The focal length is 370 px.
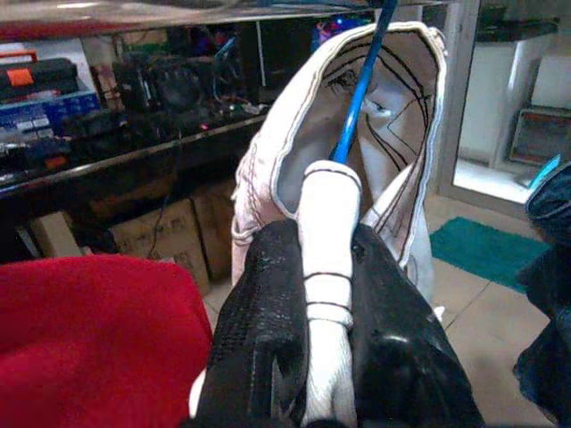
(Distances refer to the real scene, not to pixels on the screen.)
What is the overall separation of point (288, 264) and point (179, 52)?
3.837 ft

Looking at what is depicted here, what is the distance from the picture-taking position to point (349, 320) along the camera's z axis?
68mm

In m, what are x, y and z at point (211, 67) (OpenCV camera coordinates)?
(-0.205, -0.370, 0.923)

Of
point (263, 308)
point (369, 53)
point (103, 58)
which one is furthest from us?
point (103, 58)

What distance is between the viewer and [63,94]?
0.959 metres

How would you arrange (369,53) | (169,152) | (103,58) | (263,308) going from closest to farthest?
1. (263,308)
2. (369,53)
3. (169,152)
4. (103,58)

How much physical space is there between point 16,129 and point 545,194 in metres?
1.077

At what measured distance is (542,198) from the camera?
0.321 m

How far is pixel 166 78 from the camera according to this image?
929mm

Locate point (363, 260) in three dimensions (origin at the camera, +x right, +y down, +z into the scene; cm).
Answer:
(1.4, 0.9, 7.3)

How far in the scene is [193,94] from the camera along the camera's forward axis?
0.955 metres

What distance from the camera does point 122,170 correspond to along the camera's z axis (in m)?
0.710

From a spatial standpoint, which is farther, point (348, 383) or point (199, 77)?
point (199, 77)

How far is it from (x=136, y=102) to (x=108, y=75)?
284 mm

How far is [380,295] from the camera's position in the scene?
65mm

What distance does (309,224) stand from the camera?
79mm

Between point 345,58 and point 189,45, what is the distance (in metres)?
1.090

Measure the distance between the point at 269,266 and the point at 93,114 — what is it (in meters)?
0.897

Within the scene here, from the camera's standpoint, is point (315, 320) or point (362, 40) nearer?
point (315, 320)

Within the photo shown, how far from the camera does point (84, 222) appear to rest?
0.990 meters

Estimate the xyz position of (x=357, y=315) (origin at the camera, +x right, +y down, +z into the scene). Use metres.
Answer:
(0.012, 0.019, 0.067)
